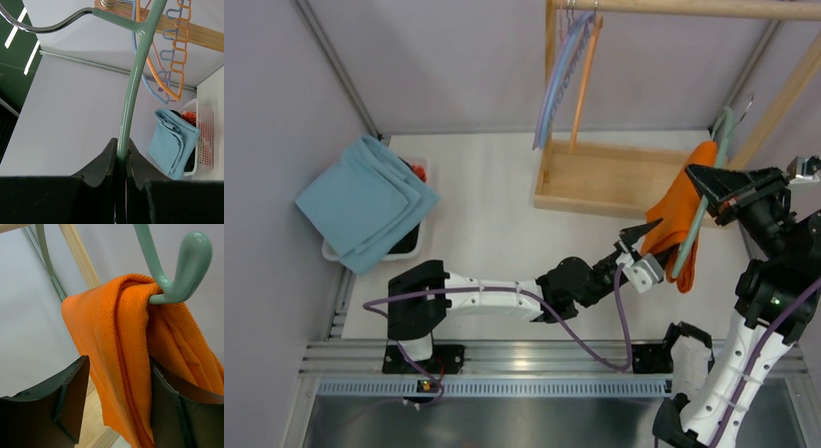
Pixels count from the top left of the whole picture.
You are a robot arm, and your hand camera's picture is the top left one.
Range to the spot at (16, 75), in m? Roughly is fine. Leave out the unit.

2.19

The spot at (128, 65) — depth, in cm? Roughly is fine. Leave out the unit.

104

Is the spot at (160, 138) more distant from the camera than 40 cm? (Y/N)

Y.

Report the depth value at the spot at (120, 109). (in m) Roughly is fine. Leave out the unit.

1.04

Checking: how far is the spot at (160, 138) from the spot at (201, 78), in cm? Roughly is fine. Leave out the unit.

43

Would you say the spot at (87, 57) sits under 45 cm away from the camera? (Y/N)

N.

